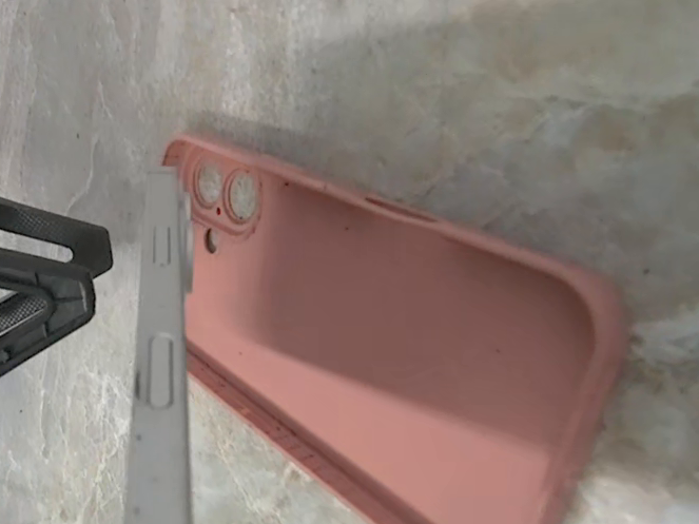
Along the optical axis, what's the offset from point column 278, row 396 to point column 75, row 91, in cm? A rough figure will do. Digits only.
8
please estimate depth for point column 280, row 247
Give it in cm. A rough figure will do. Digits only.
21
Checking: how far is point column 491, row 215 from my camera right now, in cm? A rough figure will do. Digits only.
17
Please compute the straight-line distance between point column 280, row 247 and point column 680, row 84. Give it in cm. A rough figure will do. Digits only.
10
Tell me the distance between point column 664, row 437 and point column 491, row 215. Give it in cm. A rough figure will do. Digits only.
5
